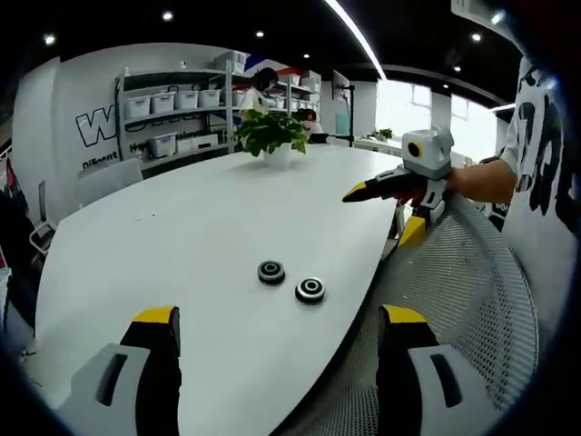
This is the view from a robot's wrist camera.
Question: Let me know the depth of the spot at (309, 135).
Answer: 194.1 cm.

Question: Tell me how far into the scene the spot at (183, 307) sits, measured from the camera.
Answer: 24.1 cm.

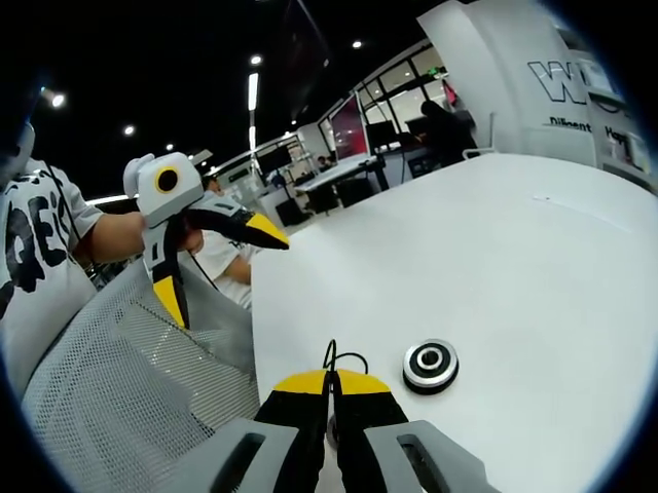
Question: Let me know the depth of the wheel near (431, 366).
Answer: 12.8 cm.

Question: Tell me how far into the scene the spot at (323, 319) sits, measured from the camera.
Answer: 24.9 cm.

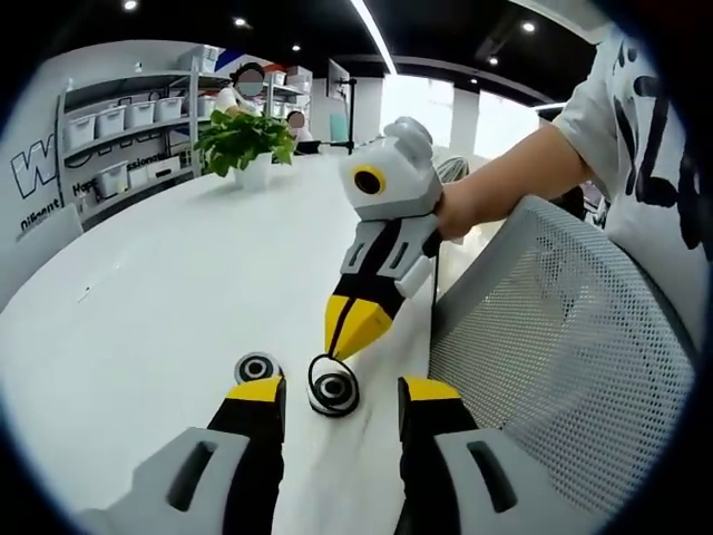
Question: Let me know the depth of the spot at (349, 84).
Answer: 159.7 cm.

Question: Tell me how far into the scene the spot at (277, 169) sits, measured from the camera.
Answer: 108.8 cm.

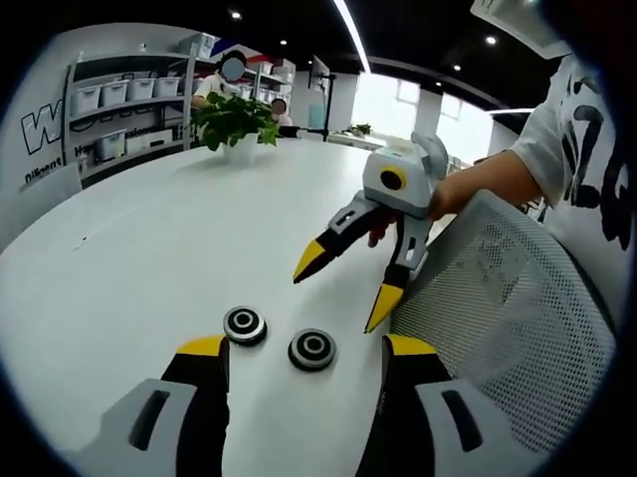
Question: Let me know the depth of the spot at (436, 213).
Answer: 22.9 cm.

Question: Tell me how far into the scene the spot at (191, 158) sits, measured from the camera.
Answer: 84.4 cm.

